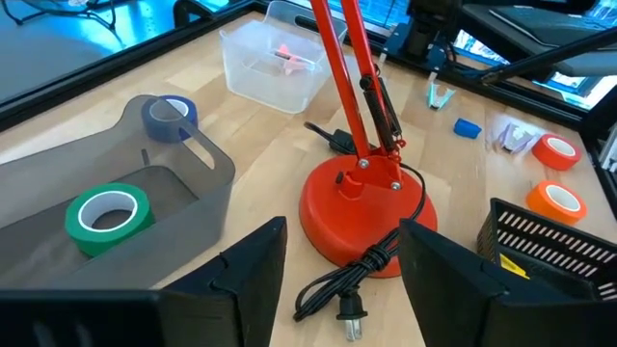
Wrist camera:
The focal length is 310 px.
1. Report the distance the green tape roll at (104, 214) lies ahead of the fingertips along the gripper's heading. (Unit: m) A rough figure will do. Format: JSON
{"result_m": 0.15}
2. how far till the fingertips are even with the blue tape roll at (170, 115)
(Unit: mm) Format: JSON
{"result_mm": 189}
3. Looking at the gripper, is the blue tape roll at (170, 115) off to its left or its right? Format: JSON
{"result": "left"}
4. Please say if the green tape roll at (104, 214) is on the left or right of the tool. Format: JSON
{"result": "left"}
